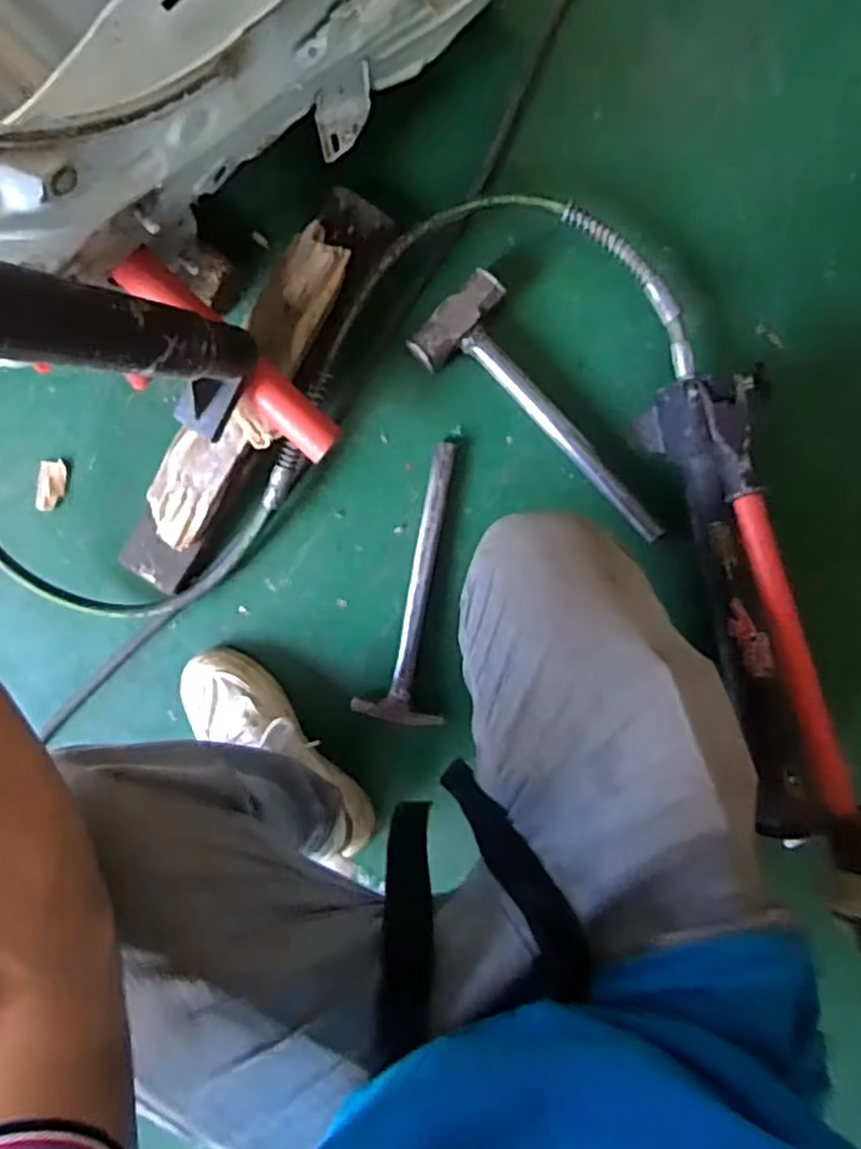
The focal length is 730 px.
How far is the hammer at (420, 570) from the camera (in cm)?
76.3
